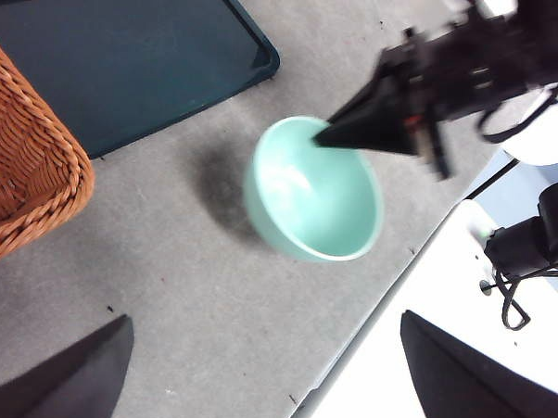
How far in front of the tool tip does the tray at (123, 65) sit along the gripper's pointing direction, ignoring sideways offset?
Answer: 301 mm
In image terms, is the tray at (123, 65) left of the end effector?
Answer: Yes
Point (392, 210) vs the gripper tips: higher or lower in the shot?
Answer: Higher
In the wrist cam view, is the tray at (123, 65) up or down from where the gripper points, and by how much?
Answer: Up: 71 mm
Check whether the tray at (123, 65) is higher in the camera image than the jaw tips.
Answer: Yes
